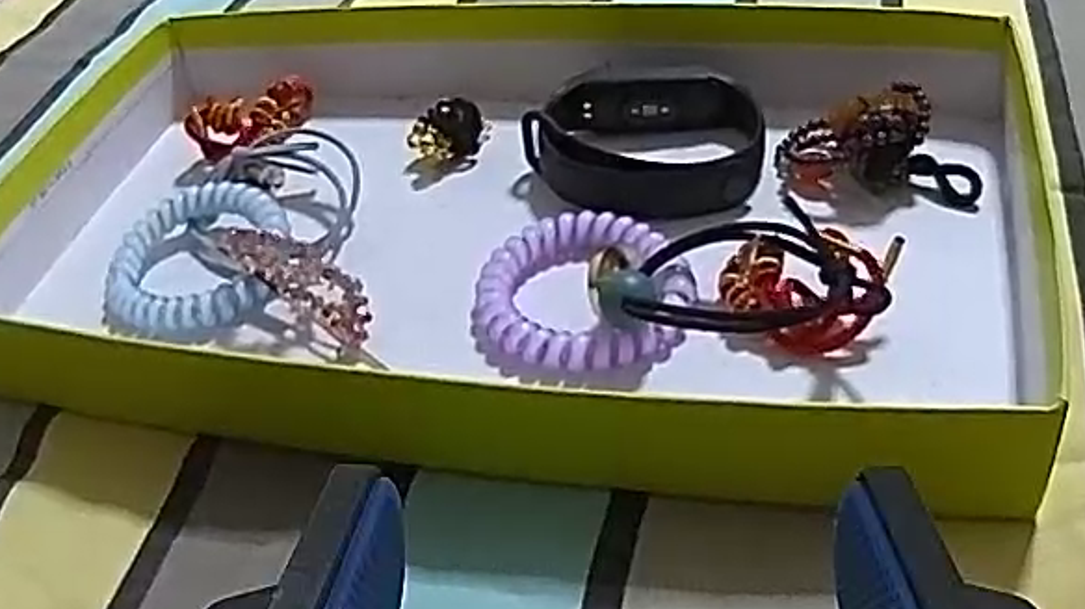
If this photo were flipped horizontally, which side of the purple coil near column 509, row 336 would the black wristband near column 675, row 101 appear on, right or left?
left
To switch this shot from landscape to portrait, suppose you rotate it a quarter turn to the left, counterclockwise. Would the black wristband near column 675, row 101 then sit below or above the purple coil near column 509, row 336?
above
